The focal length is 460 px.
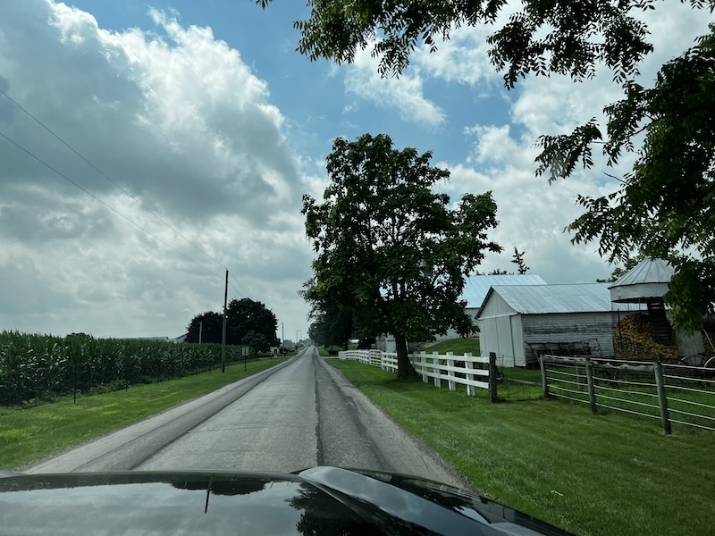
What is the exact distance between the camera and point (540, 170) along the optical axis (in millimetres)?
5559

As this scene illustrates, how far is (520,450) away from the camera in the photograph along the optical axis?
6848 mm

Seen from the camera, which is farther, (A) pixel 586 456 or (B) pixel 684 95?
(A) pixel 586 456

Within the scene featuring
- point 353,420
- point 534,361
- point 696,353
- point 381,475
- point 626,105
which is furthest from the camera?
point 534,361

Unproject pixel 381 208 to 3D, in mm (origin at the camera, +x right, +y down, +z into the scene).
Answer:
(1052, -2639, 20391)

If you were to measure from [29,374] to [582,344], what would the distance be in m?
26.8

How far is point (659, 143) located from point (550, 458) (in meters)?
4.25

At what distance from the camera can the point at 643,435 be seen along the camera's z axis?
25.3ft

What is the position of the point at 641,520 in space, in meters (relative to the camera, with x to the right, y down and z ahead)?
(2.56, 2.27, 4.14)

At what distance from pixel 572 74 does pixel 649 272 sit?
52.7ft

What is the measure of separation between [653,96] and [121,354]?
27.5 metres

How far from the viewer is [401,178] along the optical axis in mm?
21656

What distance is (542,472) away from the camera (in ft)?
18.7

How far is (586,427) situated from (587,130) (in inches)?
224

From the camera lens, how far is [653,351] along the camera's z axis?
18750 millimetres

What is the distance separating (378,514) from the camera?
1.75 metres

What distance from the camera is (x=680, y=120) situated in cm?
491

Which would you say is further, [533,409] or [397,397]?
[397,397]

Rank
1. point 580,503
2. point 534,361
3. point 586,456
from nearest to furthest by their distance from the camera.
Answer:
point 580,503 → point 586,456 → point 534,361

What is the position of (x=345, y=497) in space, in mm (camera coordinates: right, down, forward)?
(-51, 970, 1942)

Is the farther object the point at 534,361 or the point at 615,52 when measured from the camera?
the point at 534,361

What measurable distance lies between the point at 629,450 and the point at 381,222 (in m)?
15.7

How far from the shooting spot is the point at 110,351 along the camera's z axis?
2494 centimetres
